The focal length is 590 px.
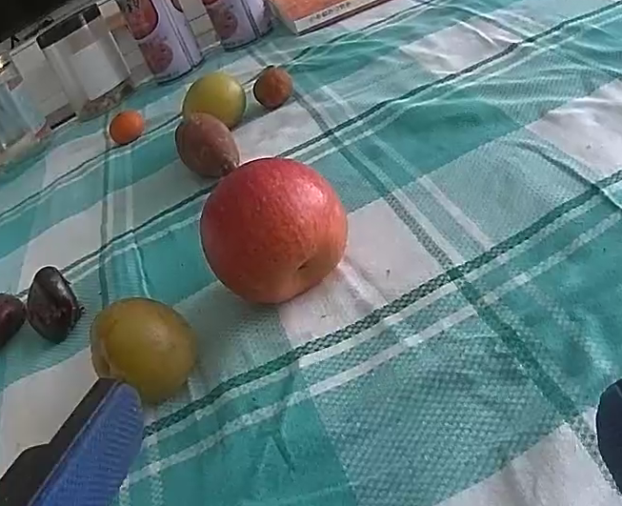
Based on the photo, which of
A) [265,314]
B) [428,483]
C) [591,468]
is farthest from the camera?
[265,314]

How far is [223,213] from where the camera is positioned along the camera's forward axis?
259 millimetres

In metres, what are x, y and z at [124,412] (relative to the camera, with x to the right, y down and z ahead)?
(-0.038, 0.032, 0.111)

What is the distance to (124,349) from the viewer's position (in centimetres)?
24.2

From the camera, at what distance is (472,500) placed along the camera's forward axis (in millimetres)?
176

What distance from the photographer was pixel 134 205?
42.8cm

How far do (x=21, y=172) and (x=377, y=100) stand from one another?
1.390 feet

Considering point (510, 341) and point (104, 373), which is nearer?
point (510, 341)

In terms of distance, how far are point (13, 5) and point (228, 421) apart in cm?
305.5

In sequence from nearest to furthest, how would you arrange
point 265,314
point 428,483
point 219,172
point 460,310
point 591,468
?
point 591,468 < point 428,483 < point 460,310 < point 265,314 < point 219,172

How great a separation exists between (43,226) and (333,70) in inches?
11.09

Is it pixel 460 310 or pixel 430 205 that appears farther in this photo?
pixel 430 205

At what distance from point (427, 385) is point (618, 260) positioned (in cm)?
9.8

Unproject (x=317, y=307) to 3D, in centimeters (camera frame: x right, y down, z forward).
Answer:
(0.3, 2.5, 27.4)

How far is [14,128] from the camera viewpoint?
0.617 m

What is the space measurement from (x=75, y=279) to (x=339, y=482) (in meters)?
0.253

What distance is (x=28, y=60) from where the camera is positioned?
259.8 cm

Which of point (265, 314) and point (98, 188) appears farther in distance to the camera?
point (98, 188)

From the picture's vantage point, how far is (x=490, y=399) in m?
0.204

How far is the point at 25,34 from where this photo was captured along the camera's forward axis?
8.700ft

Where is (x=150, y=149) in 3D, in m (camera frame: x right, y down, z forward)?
(-0.143, -0.090, 0.502)

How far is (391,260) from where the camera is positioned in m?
0.280

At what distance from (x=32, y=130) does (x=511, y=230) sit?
571 mm
